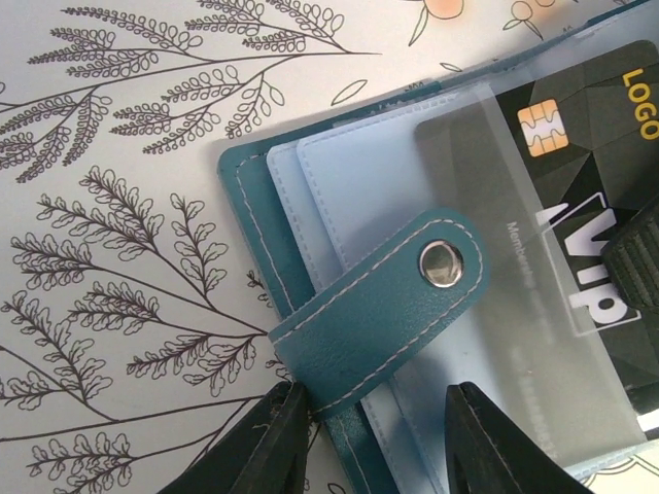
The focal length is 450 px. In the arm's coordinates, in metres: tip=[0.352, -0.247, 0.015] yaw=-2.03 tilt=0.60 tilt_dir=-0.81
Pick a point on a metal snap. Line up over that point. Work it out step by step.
Metal snap: pixel (442, 265)
Going straight down, the gripper lands at: (375, 404)
Gap right in the picture ≈ 0.011 m
Gap up in the picture ≈ 0.030 m
Picture right, in the arm's axes = (cos(yaw), sin(yaw)) = (cos(-2.03), sin(-2.03)) = (-0.443, -0.896)
Picture up, in the arm's axes = (-sin(yaw), cos(yaw)) = (0.896, -0.443)
Move = gap right × picture right + gap up × picture up = 0.011 × (-0.443, -0.896) + 0.030 × (0.896, -0.443) = (0.022, -0.023) m
Goal = tip + move = (0.352, -0.247) + (0.022, -0.023) = (0.374, -0.270) m
Distance to move = √(0.022² + (-0.023)²) = 0.032 m
Lined up already (within 0.02 m)? 0.032 ≥ 0.02, so no
